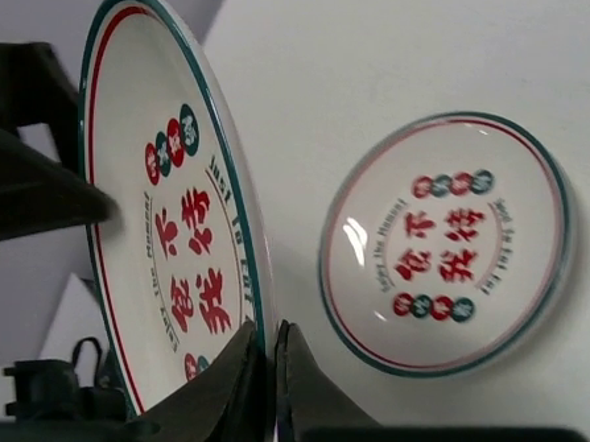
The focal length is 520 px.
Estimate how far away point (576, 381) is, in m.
0.32
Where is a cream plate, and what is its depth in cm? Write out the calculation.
Location: (448, 244)
Endpoints: (447, 115), (447, 374)
Span in pixels = 374 - 115 = 259 px
True span ≈ 19.0 cm
Distance = focal length · true span / span in pixels = 520 · 19.0 / 259 = 38.1 cm
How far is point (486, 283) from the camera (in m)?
0.35
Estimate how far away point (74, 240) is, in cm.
82.5
